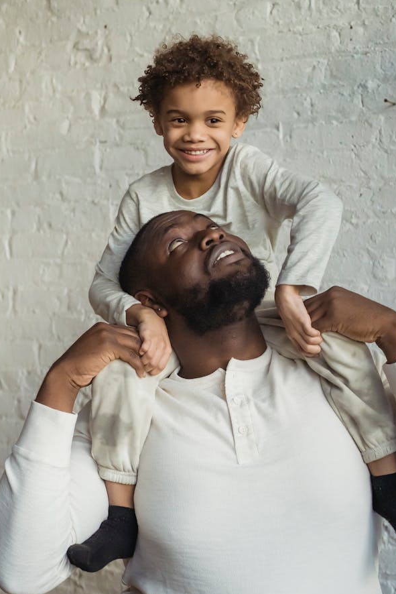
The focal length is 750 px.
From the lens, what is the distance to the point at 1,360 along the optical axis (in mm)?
2873

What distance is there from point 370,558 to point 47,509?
2.05 feet

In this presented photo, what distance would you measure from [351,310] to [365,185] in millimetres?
1014

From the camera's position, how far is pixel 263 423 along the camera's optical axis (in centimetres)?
143

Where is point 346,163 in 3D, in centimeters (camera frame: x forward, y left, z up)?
(235, -46, 41)

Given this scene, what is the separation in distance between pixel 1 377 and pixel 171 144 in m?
1.51

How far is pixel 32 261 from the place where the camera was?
9.28ft

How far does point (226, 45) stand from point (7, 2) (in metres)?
1.47

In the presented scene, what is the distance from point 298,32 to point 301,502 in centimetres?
160

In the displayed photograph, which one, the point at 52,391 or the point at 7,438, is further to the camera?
the point at 7,438

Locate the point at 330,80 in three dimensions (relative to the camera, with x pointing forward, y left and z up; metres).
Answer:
(2.36, -0.41, 0.67)

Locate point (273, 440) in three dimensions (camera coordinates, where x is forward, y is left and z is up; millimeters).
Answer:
(1413, -143, -271)

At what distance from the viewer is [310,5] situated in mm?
2386

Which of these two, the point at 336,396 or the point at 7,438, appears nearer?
the point at 336,396

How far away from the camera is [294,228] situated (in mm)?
1524

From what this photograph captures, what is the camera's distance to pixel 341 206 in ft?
5.11

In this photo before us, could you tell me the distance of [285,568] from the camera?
4.38 feet

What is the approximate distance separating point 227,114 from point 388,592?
155 cm

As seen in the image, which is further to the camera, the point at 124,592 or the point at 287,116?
the point at 287,116

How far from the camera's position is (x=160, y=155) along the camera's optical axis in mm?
2616

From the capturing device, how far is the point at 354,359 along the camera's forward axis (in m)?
1.42
